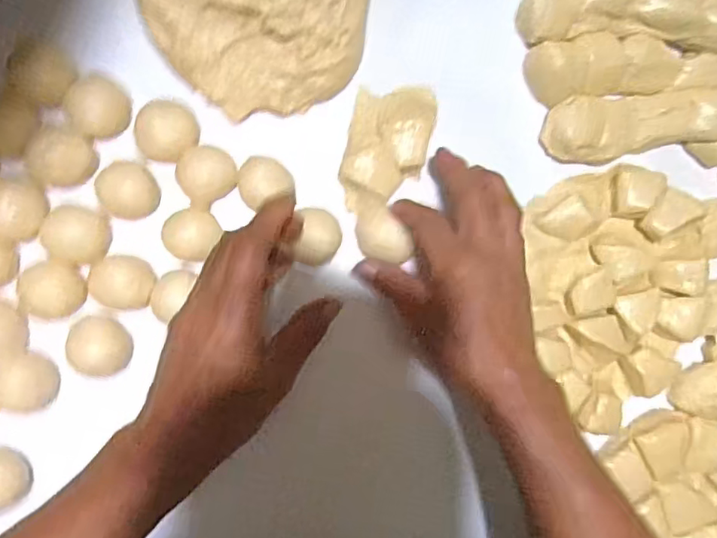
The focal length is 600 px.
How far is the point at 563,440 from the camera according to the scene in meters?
0.362

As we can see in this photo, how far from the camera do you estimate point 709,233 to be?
514 mm

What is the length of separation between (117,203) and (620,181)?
0.393 metres

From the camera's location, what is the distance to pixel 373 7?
0.510 meters

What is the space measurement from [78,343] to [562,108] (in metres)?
0.416

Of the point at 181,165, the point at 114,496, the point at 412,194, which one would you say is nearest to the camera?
the point at 114,496

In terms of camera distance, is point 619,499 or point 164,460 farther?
point 619,499

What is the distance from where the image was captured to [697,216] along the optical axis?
0.504 metres

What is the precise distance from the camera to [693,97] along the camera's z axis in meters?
0.511

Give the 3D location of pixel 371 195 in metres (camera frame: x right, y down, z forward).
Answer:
(0.010, -0.057, 0.467)

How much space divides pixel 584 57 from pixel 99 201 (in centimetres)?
39.6

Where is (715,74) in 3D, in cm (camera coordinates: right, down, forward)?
(29.9, -16.3, 51.4)

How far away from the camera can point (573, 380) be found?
0.488 meters

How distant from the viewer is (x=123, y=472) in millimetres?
318

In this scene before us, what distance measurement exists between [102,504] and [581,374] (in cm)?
37.2

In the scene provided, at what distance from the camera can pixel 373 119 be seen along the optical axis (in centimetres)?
47.0

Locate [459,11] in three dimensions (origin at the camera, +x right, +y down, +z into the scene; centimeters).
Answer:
(8.5, -21.8, 51.3)

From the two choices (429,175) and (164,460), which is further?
(429,175)

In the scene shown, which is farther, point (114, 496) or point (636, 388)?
point (636, 388)

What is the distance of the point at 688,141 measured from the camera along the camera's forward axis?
520 mm

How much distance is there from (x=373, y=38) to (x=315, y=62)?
95 millimetres

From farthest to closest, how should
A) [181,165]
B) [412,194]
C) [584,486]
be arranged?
[412,194]
[181,165]
[584,486]

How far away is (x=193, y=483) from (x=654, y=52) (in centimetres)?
48.2
